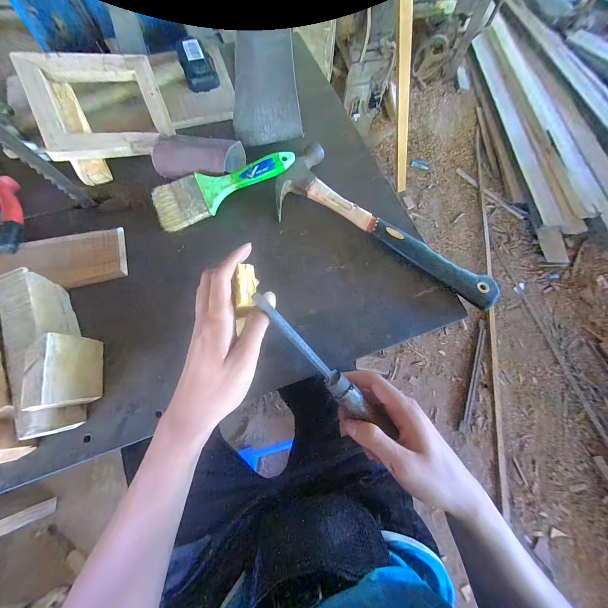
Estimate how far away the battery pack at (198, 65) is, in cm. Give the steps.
Edge pixels: (187, 37), (208, 91)
Real size ≈ 9.7 cm
Size in pixels = √((208 - 187)² + (91 - 37)²) = 58 px
Focal length ≈ 260 px
Depth = focal length × real size / size in pixels = 260 × 9.7 / 58 = 43.5 cm
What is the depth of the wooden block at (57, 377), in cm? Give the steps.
Edge pixels: (23, 372), (103, 372)
Real size ≈ 7.7 cm
Size in pixels = 103 - 23 = 80 px
Depth = focal length × real size / size in pixels = 260 × 7.7 / 80 = 25.0 cm
